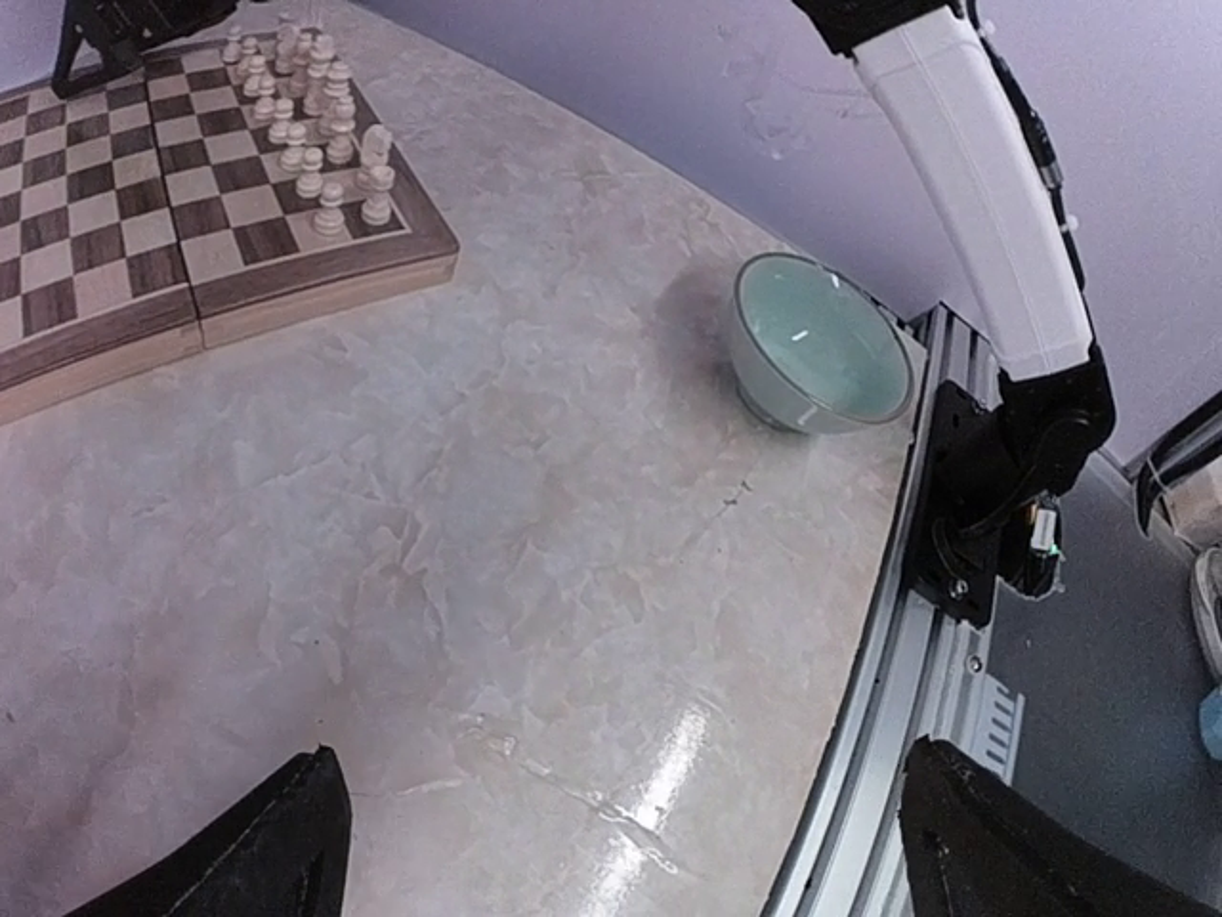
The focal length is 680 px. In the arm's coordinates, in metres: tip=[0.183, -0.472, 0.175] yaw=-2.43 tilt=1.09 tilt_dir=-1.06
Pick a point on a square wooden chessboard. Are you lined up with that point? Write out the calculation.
Square wooden chessboard: at (159, 239)
Going straight down, the gripper lands at: (465, 831)
Offset right in the image ≈ -0.194 m
Offset up in the image ≈ 0.240 m
Image right, in the arm's axes = (cos(yaw), sin(yaw)) = (cos(-2.43), sin(-2.43)) = (-0.757, -0.653)
Image up, in the arm's axes = (-sin(yaw), cos(yaw)) = (0.653, -0.757)
Move = offset right × image right + offset up × image up = -0.194 × (-0.757, -0.653) + 0.240 × (0.653, -0.757) = (0.304, -0.055) m
Goal = tip + move = (0.183, -0.472) + (0.304, -0.055) = (0.487, -0.527) m
Length of the move = √(0.304² + (-0.055)²) = 0.309 m
Lined up (within 0.02 m)? 0.309 ≥ 0.02, so no
